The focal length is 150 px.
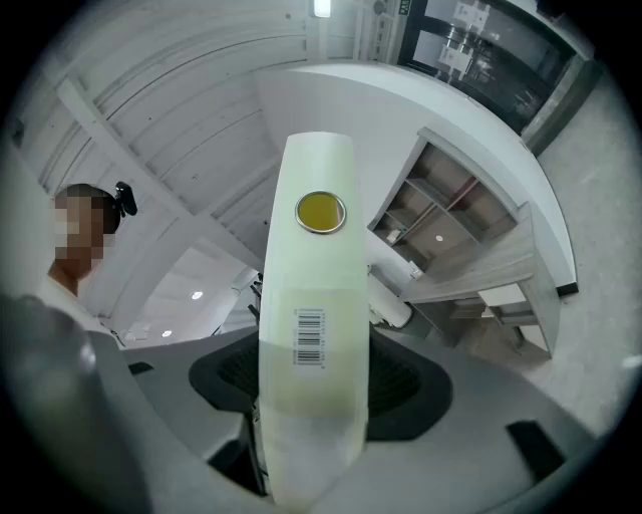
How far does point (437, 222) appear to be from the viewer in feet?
2.839

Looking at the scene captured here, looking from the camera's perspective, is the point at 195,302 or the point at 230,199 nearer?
the point at 230,199

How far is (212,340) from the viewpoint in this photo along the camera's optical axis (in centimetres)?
5.4

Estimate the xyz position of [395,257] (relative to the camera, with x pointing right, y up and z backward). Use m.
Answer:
(0.818, -0.032, -1.536)

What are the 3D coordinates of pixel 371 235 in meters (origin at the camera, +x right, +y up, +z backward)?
(0.567, 0.211, -1.609)

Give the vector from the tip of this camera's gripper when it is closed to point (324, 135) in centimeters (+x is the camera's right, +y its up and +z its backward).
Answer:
(1.1, 15.3, -0.1)

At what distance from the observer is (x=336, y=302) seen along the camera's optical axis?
0.074 m

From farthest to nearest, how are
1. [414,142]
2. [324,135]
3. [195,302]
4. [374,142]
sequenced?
[195,302] > [374,142] > [414,142] > [324,135]

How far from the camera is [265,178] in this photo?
2.067m

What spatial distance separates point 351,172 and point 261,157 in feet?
6.967

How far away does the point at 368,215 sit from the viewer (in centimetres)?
139.9

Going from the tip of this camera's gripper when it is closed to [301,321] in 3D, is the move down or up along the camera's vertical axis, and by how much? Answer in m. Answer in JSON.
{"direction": "up", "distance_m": 0.020}

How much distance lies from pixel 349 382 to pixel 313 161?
0.460 feet

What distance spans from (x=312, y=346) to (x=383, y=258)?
1850 mm

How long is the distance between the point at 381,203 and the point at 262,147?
1609mm

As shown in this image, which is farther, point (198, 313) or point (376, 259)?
point (198, 313)

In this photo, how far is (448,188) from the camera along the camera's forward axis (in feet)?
2.157

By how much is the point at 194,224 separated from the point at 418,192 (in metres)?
2.181

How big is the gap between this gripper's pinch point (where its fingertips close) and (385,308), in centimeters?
173.7

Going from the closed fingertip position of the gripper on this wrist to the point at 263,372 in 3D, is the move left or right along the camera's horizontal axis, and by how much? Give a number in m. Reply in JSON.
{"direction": "left", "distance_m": 0.022}

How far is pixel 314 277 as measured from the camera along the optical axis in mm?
78

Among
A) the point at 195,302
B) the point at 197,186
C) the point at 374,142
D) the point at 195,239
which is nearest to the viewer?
the point at 374,142

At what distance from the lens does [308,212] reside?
89 mm

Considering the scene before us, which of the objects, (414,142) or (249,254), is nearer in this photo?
(414,142)

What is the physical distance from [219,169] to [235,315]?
4215 millimetres

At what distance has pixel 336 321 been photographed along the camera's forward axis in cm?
7.1

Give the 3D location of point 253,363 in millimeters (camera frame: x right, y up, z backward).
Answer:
(-37, -61, -69)
